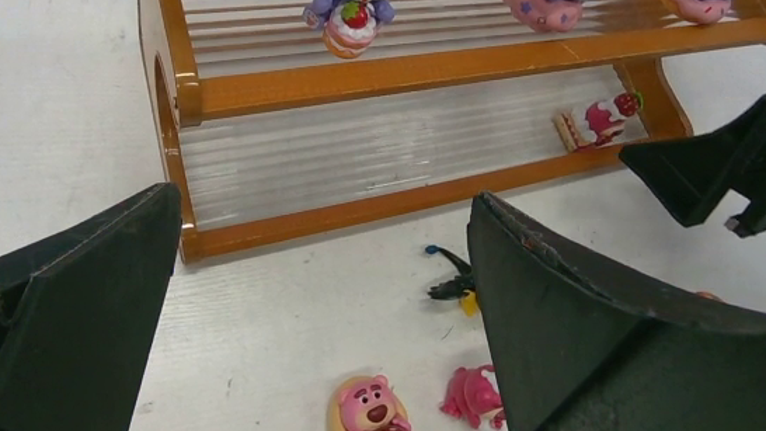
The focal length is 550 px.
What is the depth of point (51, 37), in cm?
42.2
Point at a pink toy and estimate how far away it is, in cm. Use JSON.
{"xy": [473, 400], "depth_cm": 36.6}
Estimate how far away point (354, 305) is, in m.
0.41
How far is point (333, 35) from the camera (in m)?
0.29
